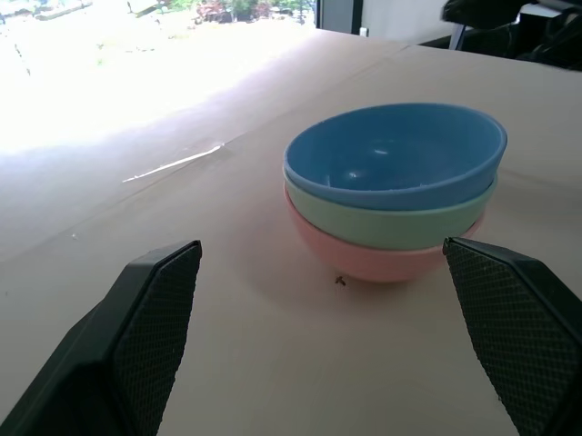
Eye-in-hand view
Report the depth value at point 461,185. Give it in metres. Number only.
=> 0.17
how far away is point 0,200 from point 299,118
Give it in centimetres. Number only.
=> 34
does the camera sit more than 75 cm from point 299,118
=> no
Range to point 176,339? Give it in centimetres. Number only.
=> 8
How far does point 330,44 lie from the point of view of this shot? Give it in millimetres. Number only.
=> 724
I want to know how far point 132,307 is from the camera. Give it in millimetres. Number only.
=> 64
